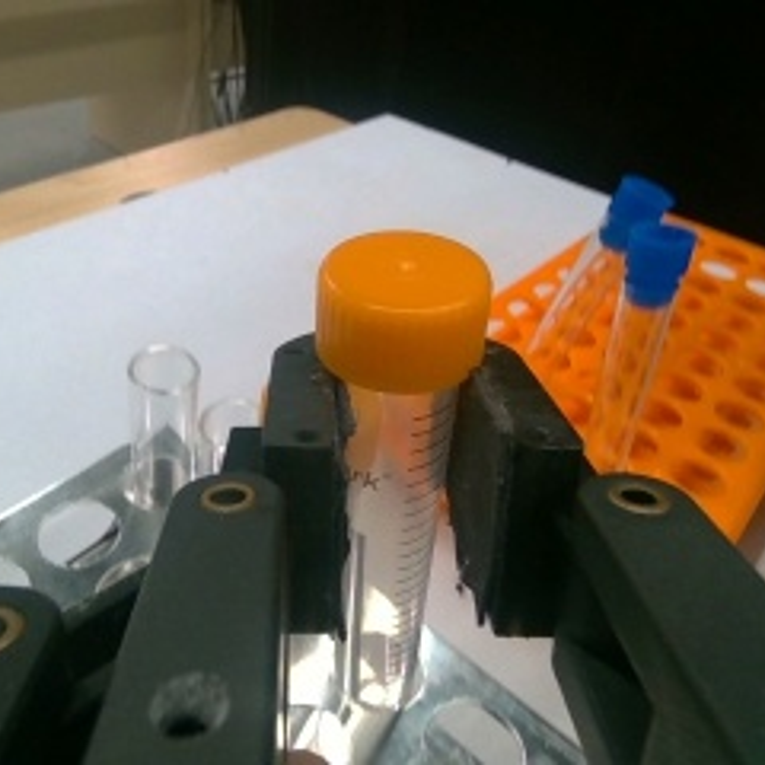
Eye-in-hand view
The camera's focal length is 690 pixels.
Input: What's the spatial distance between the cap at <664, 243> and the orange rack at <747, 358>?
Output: roughly 5.6 in
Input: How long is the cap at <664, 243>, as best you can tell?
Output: roughly 0.8 in
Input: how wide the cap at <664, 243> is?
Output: roughly 0.6 in
